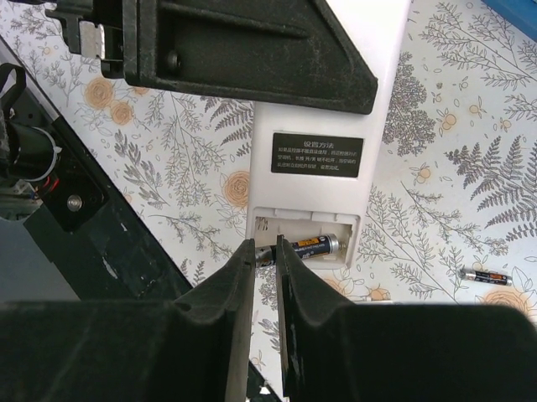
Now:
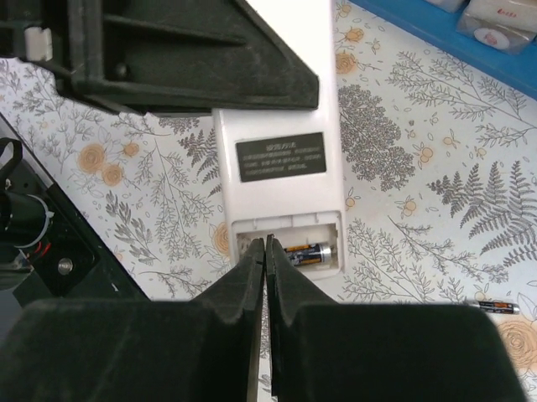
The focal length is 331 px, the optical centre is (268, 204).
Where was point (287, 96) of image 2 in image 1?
moved
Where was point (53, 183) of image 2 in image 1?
[59, 116]
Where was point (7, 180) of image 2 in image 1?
[11, 109]
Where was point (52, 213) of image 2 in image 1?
[60, 149]
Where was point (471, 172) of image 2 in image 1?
[492, 144]
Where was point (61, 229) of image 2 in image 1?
[69, 165]
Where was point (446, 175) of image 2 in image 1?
[466, 145]
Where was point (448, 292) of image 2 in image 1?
[448, 260]
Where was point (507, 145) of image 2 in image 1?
[534, 119]
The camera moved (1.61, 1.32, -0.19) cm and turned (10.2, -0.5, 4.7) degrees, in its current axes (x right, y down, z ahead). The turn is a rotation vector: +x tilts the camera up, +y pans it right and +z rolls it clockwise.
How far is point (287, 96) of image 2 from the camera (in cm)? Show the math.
Same point in image 1: it moved, so can't triangulate
Depth by eye ~ 12.7 cm
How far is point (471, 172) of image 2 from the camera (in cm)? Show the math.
Same point in image 1: (492, 144)
Lens distortion: small
With the camera's turn undone = (492, 144) rotated by (-10.2, 0.5, -4.7) degrees = (488, 185)
Shift in x = 488 - 471 = 17 px
Pixels from centre = 488 - 268 = 220 px
Depth = (focal length * move right - pixels from centre * move ahead) / shift = (331 * 1.61 - 220 * (-0.19)) / 17 = (532.91 - (-41.8)) / 17 = 574.71 / 17 = 33.8 cm
